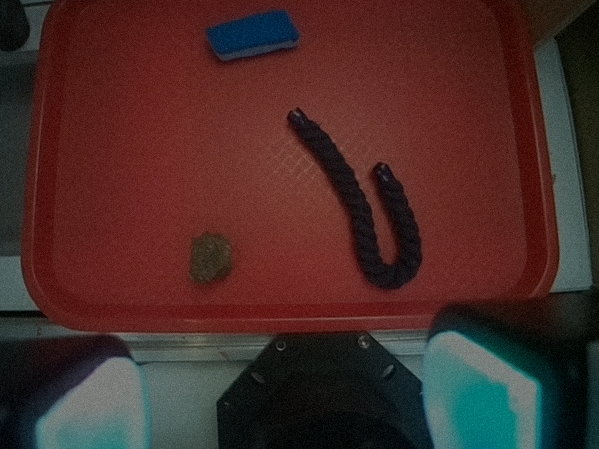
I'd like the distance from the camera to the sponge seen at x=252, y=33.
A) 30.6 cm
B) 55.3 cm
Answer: A
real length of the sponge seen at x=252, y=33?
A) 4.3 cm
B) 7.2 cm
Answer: B
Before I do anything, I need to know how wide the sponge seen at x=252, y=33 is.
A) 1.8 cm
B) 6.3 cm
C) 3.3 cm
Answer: C
